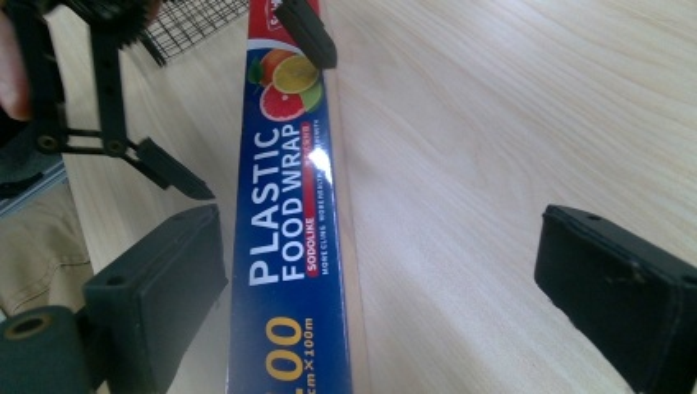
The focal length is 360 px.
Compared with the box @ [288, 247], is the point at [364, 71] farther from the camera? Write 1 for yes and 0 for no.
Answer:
1
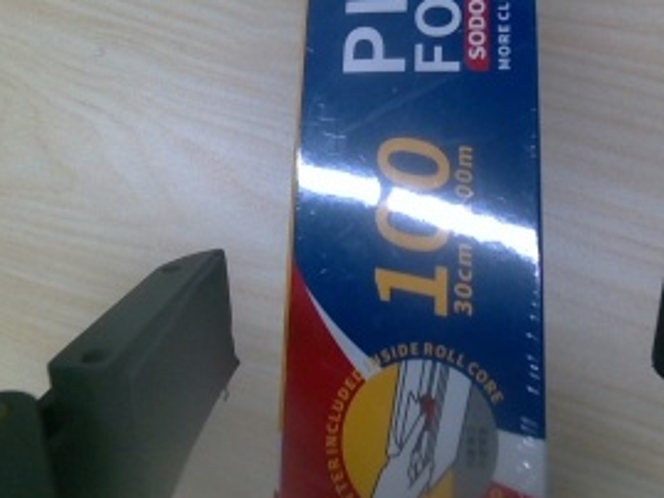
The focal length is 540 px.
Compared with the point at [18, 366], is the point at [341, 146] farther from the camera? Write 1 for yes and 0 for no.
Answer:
0
